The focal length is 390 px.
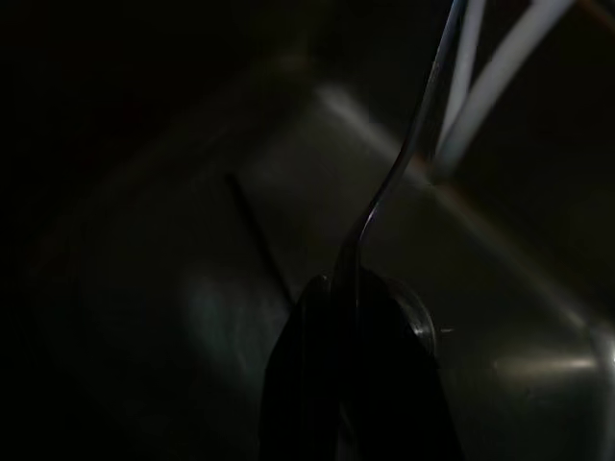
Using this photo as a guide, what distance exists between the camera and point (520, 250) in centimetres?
32.8

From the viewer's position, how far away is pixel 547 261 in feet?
1.059

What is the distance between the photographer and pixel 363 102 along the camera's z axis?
1.084 feet

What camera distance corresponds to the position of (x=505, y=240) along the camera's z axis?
0.330m

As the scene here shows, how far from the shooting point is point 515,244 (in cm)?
32.8

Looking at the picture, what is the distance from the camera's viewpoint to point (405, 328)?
0.078m

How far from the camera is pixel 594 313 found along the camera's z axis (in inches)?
12.69
